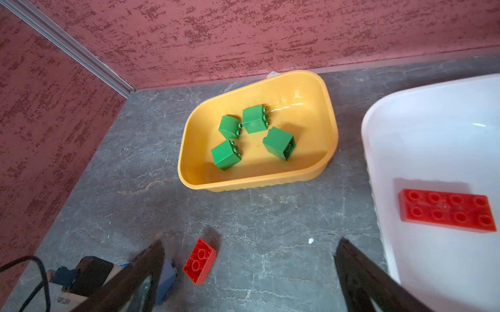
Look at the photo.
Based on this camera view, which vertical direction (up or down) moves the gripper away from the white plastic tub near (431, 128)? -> Down.
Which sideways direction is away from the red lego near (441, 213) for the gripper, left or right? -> Left.
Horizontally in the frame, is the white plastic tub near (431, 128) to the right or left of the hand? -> Right.
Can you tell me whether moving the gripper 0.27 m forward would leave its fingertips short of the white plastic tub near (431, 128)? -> No.
